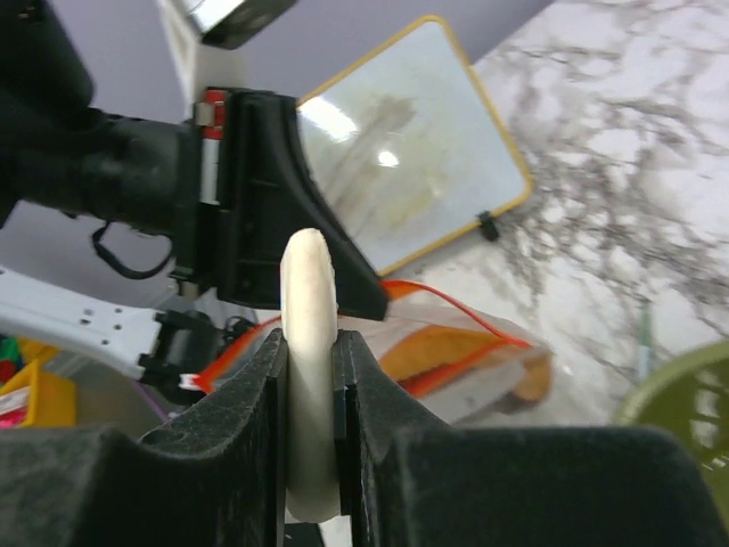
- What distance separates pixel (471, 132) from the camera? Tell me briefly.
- Depth: 50.5 cm.
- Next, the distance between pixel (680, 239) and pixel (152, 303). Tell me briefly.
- Somewhere around 74.1 cm.
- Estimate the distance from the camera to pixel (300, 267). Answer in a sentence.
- The camera is 13.1 cm from pixel (300, 267).
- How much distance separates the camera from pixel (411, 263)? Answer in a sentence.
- I'd say 57.0 cm.
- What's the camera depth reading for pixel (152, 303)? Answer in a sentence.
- I'd say 81.6 cm.
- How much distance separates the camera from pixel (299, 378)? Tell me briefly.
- Looks like 11.8 cm.
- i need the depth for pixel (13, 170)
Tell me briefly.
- Maybe 23.7 cm.
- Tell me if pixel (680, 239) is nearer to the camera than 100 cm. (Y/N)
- Y
